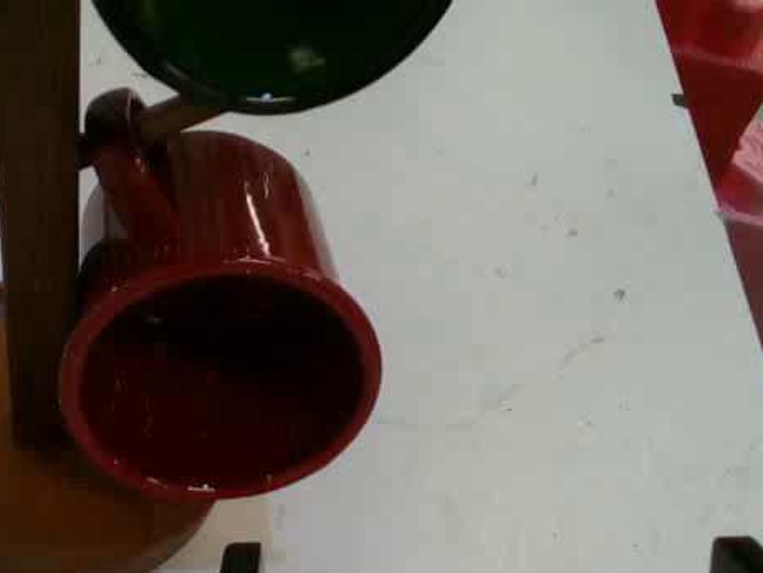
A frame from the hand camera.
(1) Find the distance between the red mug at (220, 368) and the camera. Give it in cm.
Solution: Looks like 38.3 centimetres.
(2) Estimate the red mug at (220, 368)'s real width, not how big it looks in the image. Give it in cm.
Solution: Somewhere near 8.6 centimetres.
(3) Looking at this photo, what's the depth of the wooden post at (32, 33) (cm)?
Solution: Maybe 25.5 centimetres.
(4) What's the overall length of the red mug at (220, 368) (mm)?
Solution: Roughly 124 millimetres at its longest.
